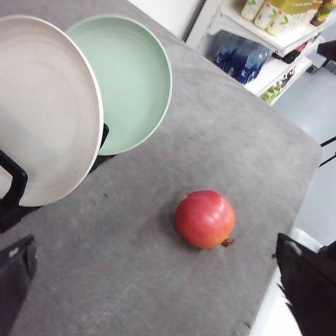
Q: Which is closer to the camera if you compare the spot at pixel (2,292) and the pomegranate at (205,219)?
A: The spot at pixel (2,292).
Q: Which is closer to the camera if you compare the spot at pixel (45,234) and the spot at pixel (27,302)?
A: The spot at pixel (27,302).
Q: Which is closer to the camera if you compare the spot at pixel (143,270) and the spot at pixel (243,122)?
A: The spot at pixel (143,270).
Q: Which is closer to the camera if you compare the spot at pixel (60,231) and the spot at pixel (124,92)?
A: The spot at pixel (60,231).
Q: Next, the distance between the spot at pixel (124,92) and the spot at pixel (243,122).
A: 38.4 cm.
